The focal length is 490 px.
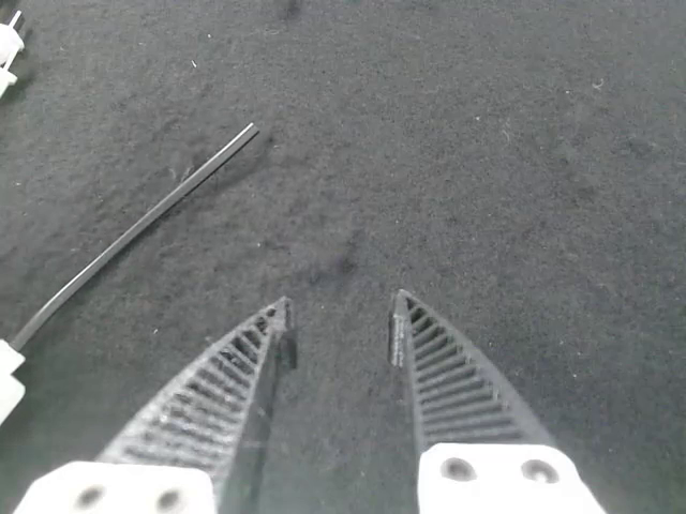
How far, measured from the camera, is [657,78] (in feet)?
0.77

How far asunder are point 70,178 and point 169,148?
0.147 ft

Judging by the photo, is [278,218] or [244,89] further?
[244,89]

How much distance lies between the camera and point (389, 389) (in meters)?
0.17

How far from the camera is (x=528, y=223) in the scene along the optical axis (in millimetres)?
203

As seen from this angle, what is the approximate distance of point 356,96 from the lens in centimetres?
23.5

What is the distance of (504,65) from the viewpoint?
24.1 cm

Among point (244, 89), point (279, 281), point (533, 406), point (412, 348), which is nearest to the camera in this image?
point (412, 348)

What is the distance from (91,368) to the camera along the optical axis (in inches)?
7.13

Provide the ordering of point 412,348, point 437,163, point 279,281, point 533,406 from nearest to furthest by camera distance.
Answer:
point 412,348 < point 533,406 < point 279,281 < point 437,163

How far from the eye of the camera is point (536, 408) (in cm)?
17.1

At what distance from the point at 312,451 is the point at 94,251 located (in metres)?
0.12

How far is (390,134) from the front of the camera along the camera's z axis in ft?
0.74

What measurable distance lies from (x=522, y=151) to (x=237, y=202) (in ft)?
0.42

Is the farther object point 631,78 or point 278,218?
point 631,78

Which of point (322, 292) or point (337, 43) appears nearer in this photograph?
point (322, 292)

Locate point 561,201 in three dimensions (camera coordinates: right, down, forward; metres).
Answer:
(0.095, -0.020, 0.207)

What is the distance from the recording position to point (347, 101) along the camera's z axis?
0.23 m

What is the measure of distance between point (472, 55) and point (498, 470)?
0.716ft

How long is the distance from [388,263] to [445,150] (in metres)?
0.06

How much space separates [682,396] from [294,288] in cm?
14.5

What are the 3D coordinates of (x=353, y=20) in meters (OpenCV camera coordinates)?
(0.008, -0.121, 0.257)

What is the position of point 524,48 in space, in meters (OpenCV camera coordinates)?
(0.094, -0.101, 0.246)
